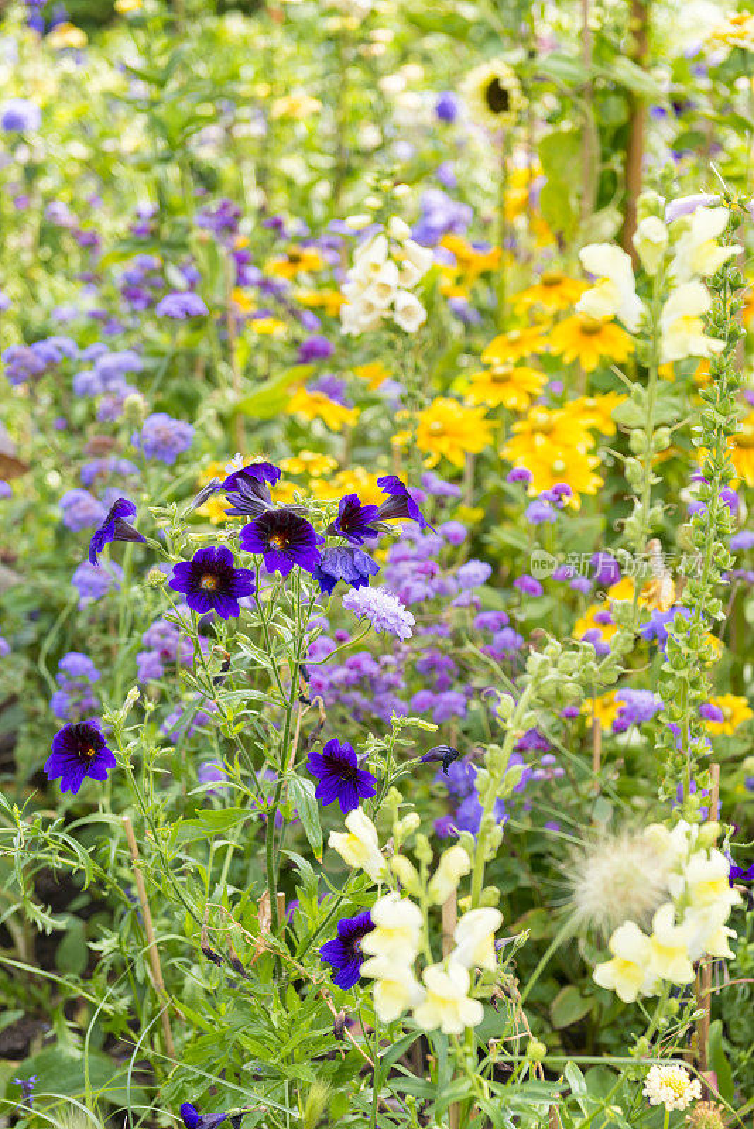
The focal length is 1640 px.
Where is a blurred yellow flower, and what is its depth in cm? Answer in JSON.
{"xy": [589, 340], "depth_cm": 152.9}
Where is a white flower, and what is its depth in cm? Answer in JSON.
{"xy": [610, 285], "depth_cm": 94.1}
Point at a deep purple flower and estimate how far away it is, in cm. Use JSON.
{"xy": [213, 582], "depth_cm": 95.4}
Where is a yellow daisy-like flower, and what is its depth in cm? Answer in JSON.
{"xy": [547, 433], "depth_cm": 143.9}
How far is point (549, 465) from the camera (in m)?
1.401
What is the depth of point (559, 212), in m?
1.694
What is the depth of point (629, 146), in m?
1.681
